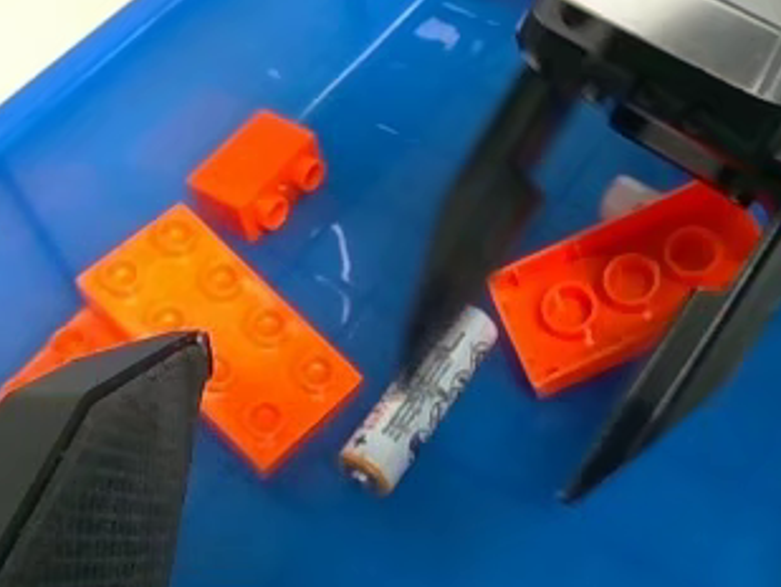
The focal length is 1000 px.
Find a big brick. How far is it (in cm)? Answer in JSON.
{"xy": [628, 274], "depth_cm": 23.0}
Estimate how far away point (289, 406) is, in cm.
21.5
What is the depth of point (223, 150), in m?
0.247
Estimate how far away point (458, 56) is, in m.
0.291
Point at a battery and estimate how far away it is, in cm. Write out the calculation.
Pixel: (418, 398)
Edges: (359, 482), (480, 310)
Span in pixels = sqrt((480 - 359)^2 + (482 - 310)^2) = 210 px
Real span ≈ 4.6 cm
Depth = focal length * real span / span in pixels = 1000 * 4.6 / 210 = 21.9 cm
